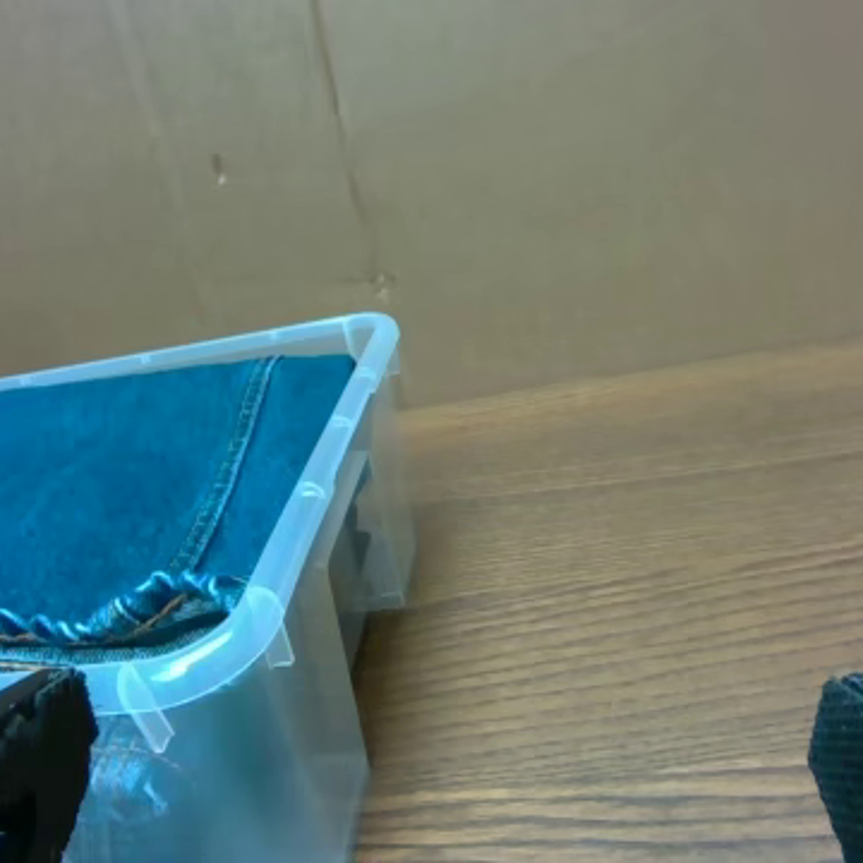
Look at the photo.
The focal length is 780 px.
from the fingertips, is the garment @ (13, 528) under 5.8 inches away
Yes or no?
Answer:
no
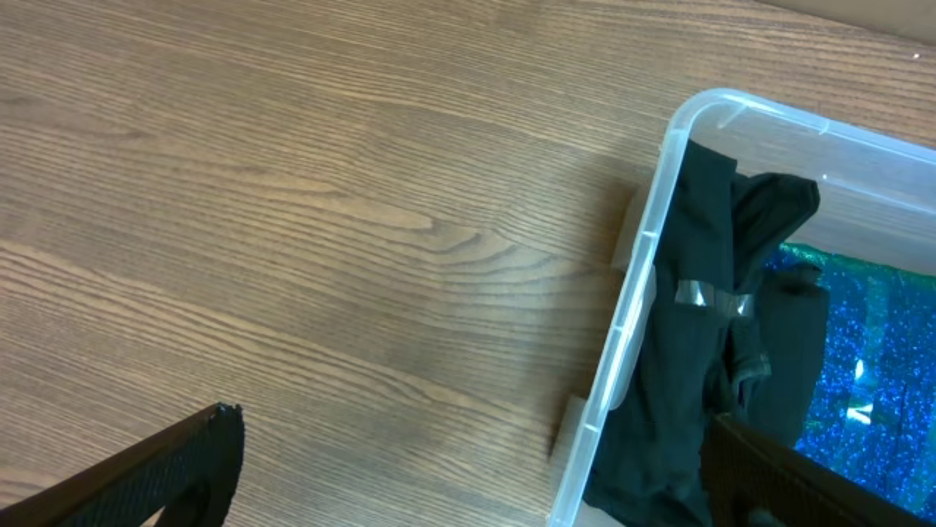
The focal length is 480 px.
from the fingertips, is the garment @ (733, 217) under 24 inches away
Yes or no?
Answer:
yes
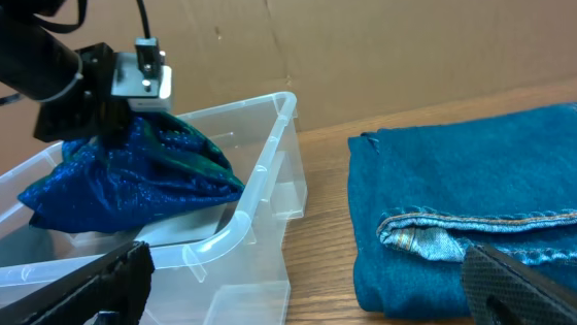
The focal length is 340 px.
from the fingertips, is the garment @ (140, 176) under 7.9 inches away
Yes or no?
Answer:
no
